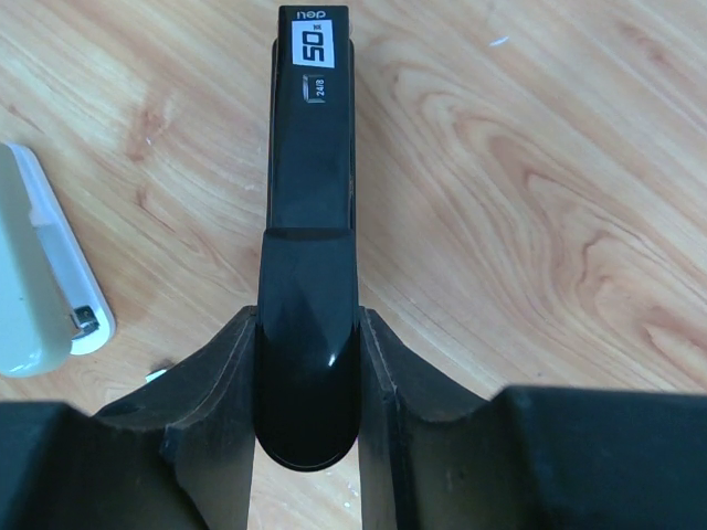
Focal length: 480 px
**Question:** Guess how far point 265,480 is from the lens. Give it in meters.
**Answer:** I'd estimate 0.233 m.

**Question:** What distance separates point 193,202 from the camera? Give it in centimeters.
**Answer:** 21.5 cm or so.

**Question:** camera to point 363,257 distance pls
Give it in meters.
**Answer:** It's about 0.218 m away.

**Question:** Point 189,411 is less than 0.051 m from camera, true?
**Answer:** no

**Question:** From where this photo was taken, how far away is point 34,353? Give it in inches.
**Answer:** Roughly 6.8 in from the viewpoint.

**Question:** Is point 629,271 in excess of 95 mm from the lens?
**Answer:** yes

